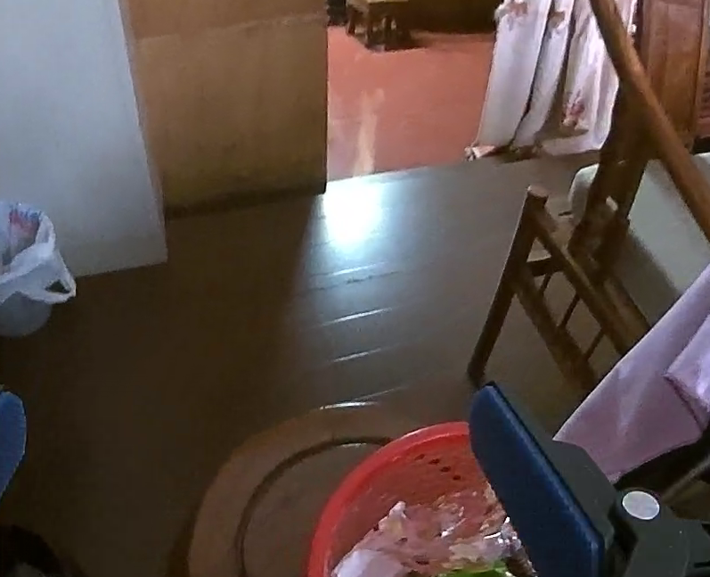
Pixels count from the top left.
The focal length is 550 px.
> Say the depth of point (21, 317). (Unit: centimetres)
Roughly 100.4 centimetres
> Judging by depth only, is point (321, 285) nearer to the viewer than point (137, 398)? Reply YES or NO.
NO
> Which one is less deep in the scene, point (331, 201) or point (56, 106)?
Point (56, 106)
